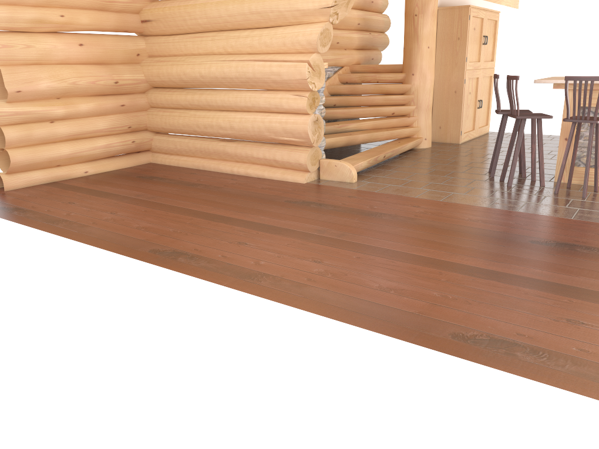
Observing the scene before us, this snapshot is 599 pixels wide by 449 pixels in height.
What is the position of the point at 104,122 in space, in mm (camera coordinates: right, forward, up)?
(-2893, 7737, 1518)

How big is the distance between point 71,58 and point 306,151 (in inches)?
139

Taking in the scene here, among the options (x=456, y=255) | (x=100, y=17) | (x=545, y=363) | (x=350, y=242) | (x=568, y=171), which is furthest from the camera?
(x=100, y=17)

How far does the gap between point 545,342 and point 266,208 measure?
3383 mm

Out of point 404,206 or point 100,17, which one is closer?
point 404,206

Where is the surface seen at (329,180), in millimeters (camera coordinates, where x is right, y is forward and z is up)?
(397, 6972, 590)

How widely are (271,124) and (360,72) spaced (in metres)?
3.47

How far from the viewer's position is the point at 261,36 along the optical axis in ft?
22.3

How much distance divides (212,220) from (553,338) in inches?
133

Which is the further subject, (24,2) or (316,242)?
(24,2)

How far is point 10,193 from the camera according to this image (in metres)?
6.60

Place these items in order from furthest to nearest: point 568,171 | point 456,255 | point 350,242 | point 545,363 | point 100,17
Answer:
1. point 100,17
2. point 568,171
3. point 350,242
4. point 456,255
5. point 545,363

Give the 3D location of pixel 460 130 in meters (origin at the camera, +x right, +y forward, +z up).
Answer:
(2.98, 9.67, 1.75)

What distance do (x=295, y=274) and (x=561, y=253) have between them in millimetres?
2175

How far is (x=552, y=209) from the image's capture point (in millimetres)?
5425

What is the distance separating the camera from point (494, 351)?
2.83 meters

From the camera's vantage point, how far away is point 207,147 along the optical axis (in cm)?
776

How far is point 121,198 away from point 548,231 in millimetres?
4664

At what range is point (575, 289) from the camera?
3.56 metres

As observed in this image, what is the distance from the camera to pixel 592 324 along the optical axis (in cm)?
309

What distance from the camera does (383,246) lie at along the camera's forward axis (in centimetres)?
447

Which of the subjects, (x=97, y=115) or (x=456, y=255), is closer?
(x=456, y=255)

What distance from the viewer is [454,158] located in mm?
8297
